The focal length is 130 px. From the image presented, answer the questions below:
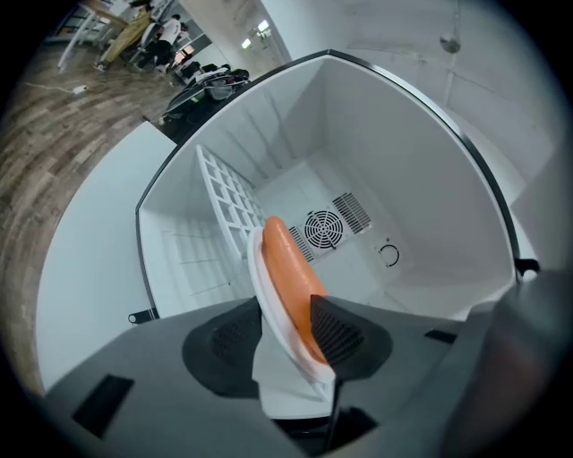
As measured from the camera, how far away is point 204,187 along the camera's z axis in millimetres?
227

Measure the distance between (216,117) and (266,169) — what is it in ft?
0.488

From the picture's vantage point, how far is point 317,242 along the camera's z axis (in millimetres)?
277

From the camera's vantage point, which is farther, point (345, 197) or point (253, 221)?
point (345, 197)

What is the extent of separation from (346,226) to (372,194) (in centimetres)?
8.9

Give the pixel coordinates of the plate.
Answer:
[258, 276]

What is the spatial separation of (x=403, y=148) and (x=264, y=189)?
282 millimetres

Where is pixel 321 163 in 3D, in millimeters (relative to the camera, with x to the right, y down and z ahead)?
(80, -151, 295)

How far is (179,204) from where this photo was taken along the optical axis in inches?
8.78

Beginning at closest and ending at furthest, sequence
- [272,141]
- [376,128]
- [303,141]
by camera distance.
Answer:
1. [376,128]
2. [272,141]
3. [303,141]

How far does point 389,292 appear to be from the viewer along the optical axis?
0.207 meters

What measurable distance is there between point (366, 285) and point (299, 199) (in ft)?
0.769

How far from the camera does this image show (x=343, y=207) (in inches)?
10.75

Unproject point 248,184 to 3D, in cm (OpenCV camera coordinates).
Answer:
(-8.6, -9.3, 28.2)

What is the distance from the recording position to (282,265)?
128 mm

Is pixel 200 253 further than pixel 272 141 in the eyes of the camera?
Yes

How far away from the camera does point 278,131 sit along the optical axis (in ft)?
0.671

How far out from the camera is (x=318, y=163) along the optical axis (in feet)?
0.976
